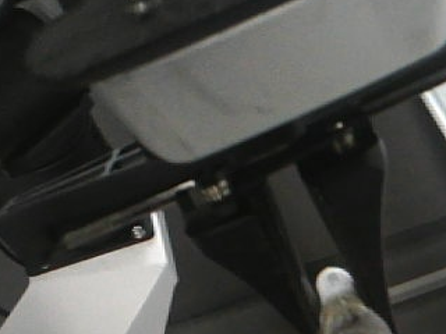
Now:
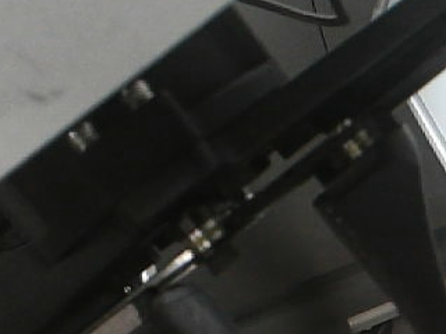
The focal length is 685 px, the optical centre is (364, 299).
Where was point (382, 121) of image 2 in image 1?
moved
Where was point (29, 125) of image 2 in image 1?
moved
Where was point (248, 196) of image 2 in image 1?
moved
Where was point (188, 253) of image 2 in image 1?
moved
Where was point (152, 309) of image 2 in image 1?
moved
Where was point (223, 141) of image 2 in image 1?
moved
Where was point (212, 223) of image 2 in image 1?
moved
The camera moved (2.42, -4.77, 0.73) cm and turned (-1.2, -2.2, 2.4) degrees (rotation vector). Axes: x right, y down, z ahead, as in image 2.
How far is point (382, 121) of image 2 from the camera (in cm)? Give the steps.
Same point in image 1: it moved, so can't triangulate
Depth by eye ≈ 15.5 cm
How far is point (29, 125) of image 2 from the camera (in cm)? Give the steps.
Same point in image 1: it moved, so can't triangulate
Depth by eye ≈ 8.3 cm
